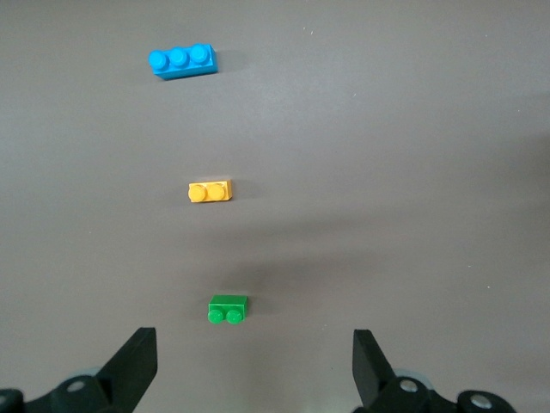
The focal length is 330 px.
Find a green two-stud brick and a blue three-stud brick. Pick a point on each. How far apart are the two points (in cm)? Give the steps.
Green two-stud brick: at (228, 310), depth ≈ 57.6 cm
Blue three-stud brick: at (182, 61), depth ≈ 50.0 cm
Gap in the image plane ≈ 40.1 cm
Depth gap = 57.6 - 50.0 = 7.6 cm
Total distance = √(gap in the image plane² + depth gap²) = √(40.1² + 7.6²) = 40.8 cm
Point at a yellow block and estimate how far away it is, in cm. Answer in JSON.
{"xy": [210, 192], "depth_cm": 53.5}
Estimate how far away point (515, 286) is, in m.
0.594
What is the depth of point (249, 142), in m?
0.562
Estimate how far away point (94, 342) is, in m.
0.638
